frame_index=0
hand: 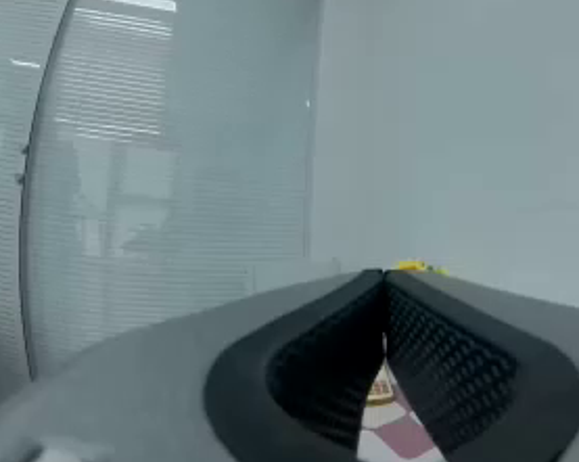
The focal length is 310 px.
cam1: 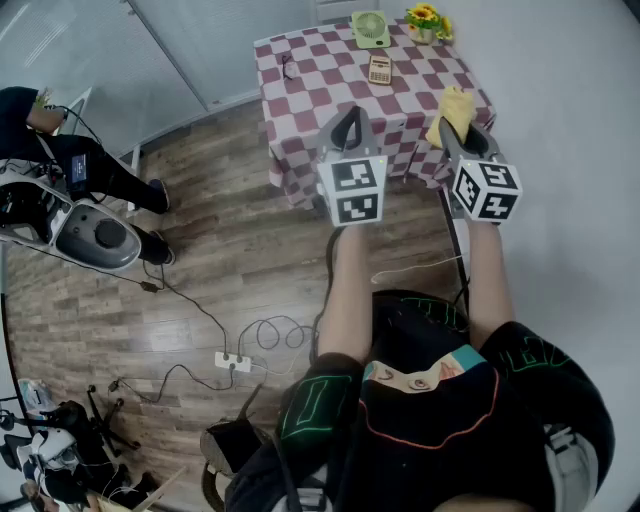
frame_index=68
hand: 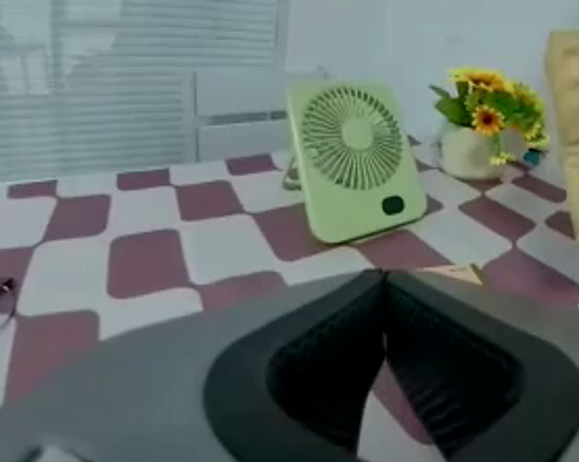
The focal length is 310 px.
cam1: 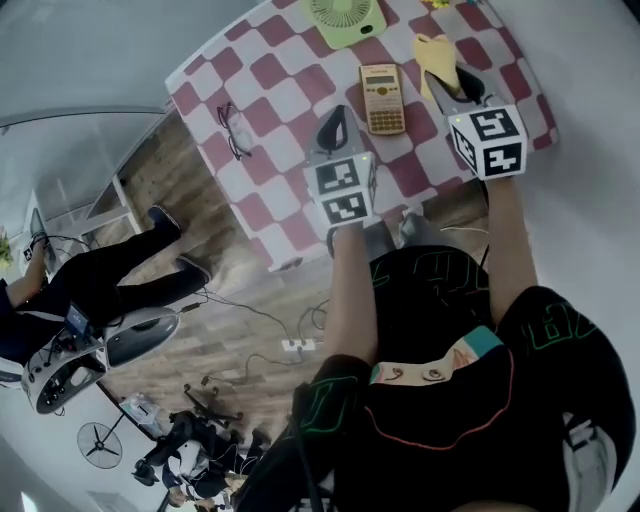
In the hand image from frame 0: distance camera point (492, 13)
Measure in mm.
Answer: 580
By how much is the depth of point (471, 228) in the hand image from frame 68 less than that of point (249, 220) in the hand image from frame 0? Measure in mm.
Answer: 941
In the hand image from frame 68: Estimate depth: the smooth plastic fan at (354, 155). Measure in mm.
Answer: 295
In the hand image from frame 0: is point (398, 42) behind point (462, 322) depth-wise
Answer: yes
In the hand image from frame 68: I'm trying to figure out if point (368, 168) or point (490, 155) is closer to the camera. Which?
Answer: point (368, 168)
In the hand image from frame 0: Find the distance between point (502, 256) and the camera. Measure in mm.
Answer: 669
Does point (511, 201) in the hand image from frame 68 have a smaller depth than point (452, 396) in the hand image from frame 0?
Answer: no
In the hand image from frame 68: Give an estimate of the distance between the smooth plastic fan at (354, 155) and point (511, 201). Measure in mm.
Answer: 227
